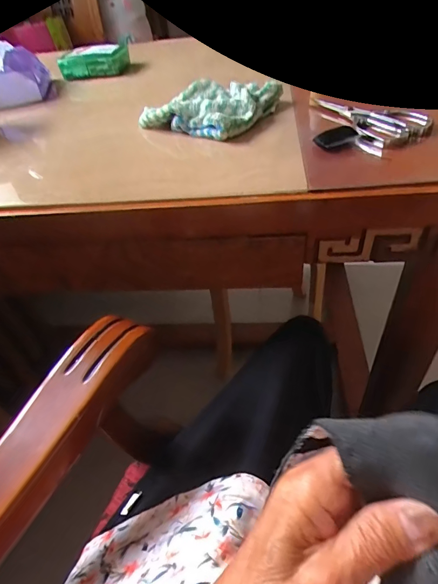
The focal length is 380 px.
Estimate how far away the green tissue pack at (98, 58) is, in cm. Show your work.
Edge pixels: (58, 67), (129, 57)
Physical size ≈ 15.2 cm
Apparent size = √((129 - 58)² + (67 - 57)²) = 72 px
Distance = focal length · physical size / apparent size = 380 · 15.2 / 72 = 80.2 cm
